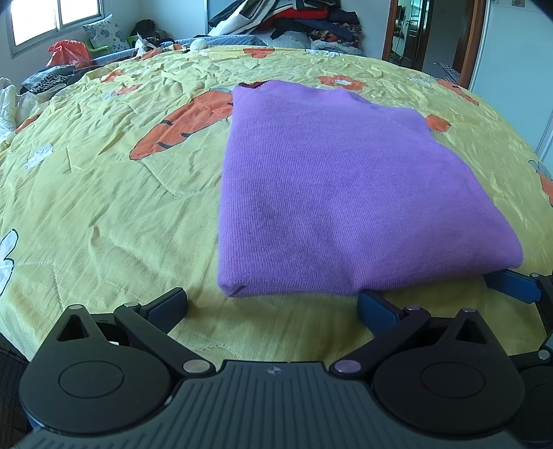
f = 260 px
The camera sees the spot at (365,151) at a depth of 0.196 m.
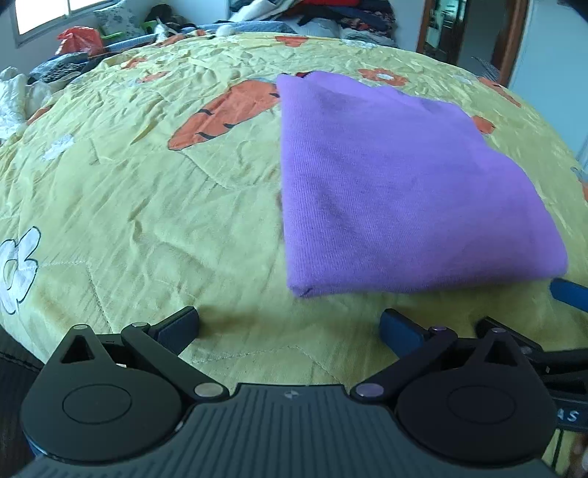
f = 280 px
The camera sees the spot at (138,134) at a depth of 0.262 m.
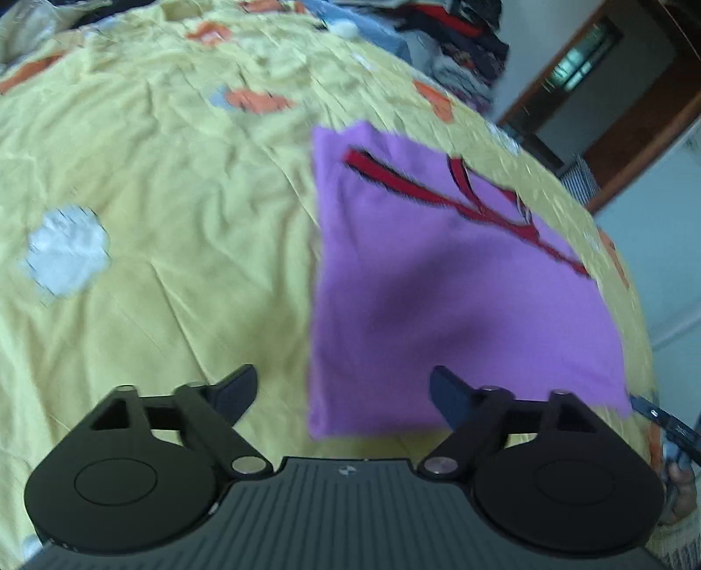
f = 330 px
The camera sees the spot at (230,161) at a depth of 0.231 m.
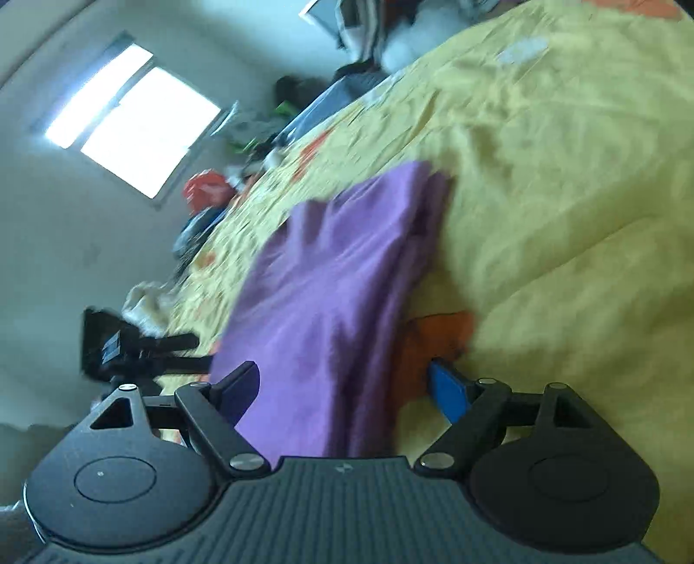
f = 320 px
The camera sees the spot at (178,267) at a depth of 1.251 m.
